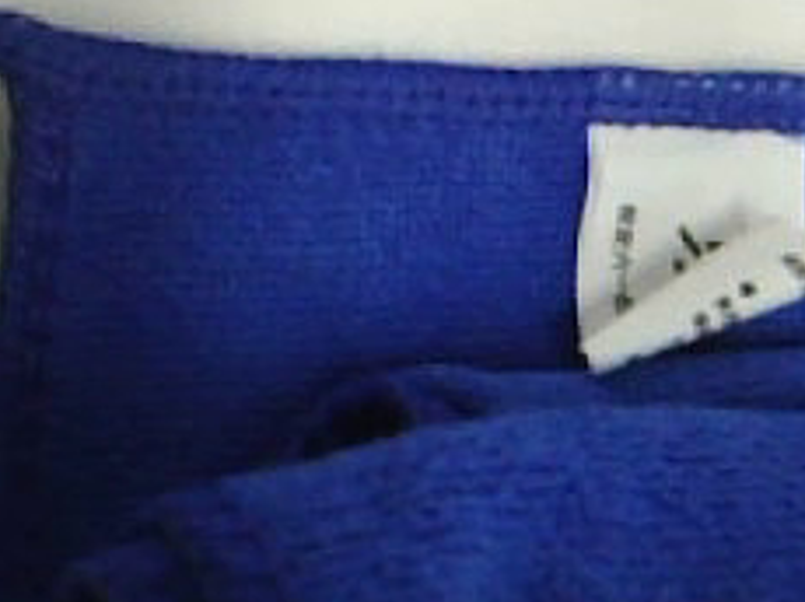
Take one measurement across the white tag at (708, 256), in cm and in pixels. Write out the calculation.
Real size ≈ 2.0 cm
Opposite edges: (708, 131), (708, 334)
Size in pixels = 334 - 131 = 203 px
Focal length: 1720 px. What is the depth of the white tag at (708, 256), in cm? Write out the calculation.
Depth = focal length * real size / size in pixels = 1720 * 2.0 / 203 = 16.9 cm
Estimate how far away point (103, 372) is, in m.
0.152
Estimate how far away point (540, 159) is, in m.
0.166
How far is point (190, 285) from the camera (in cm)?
15.4
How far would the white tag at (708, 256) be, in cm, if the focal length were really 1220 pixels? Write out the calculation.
Depth = focal length * real size / size in pixels = 1220 * 2.0 / 203 = 12.0 cm
